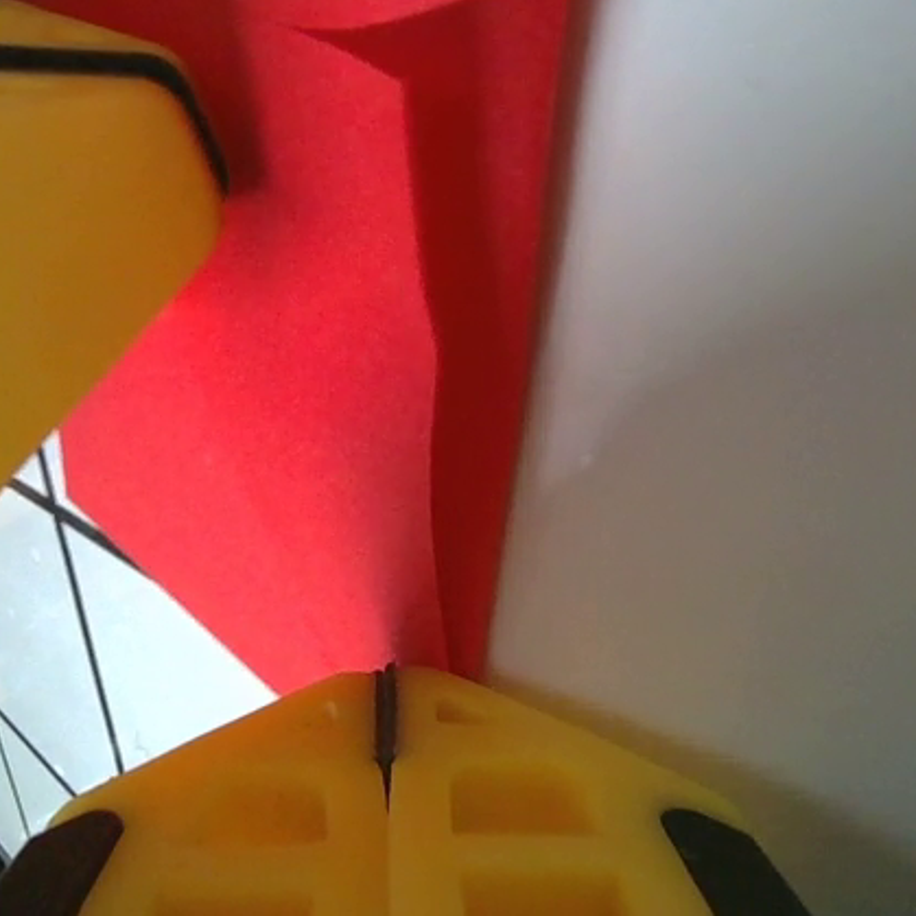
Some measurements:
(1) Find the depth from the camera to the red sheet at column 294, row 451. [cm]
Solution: around 10.1 cm
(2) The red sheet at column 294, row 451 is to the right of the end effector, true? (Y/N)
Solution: N
